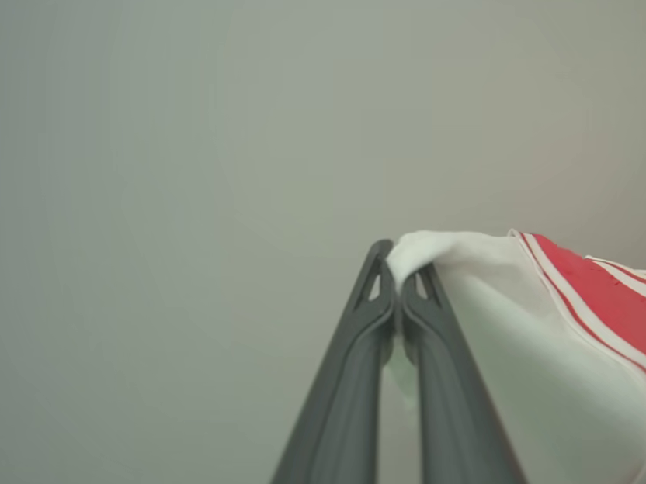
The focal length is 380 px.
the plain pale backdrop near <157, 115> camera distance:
33.2 cm
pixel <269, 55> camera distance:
31.7 cm
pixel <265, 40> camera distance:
31.4 cm
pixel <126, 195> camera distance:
35.1 cm
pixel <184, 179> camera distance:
34.6 cm
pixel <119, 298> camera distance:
37.9 cm
